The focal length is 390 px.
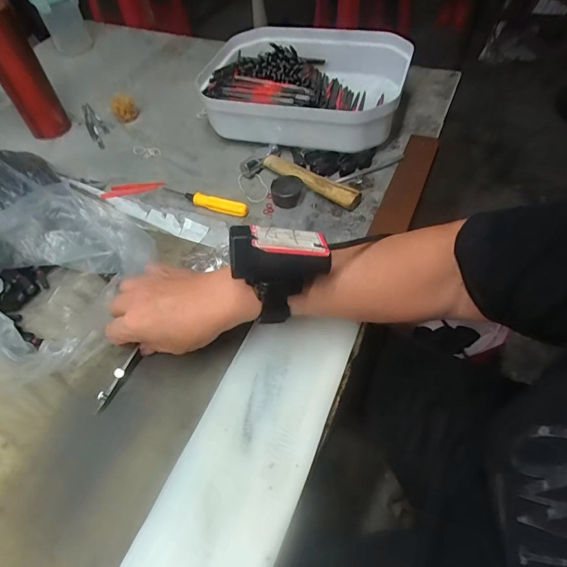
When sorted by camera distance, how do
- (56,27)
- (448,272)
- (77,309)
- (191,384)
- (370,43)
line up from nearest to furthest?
(448,272), (191,384), (77,309), (370,43), (56,27)

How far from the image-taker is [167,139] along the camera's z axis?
57.9cm

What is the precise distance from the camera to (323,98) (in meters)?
0.547

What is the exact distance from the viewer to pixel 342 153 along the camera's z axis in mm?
510

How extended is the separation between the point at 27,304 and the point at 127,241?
0.121m

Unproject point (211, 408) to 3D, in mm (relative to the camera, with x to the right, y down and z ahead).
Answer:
(-59, 103, 323)

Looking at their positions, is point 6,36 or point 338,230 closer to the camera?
point 338,230

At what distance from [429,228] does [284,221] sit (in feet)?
0.621

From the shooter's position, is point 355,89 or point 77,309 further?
point 355,89

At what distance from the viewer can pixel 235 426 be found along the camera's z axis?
0.311m

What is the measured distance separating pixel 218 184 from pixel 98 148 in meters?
0.213

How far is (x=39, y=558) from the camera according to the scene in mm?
274

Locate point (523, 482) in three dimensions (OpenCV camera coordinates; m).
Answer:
(0.127, 0.105, 0.206)

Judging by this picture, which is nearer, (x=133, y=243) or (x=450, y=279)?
(x=450, y=279)

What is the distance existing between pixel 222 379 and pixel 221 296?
8.6cm

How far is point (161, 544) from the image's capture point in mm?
269

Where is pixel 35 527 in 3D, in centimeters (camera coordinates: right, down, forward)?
(-18.3, 18.0, 28.6)

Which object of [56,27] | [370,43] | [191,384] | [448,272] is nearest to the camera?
[448,272]

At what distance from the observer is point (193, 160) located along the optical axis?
1.799 ft

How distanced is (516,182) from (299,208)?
4.143 ft

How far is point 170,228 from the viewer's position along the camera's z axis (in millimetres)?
464

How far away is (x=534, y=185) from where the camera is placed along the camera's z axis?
1.326m

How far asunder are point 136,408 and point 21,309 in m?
0.183
